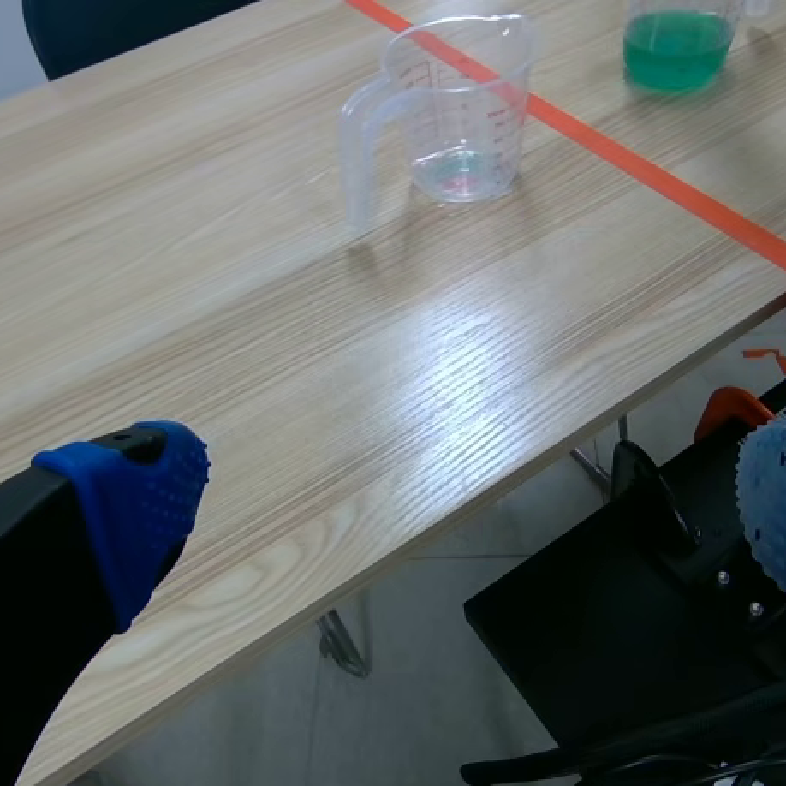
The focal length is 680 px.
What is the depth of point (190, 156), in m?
0.52
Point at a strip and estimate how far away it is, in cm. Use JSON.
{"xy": [613, 153], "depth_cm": 46.1}
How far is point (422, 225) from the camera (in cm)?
43.8
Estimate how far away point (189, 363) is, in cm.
38.7
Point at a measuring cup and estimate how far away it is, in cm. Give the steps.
Position in the image: (446, 120)
Opposite edges: (342, 127), (523, 120)
Apparent size = sqrt((523 - 342)^2 + (127 - 120)^2) = 181 px
True size ≈ 11.1 cm
Depth = focal length * true size / apparent size = 680 * 11.1 / 181 = 41.7 cm
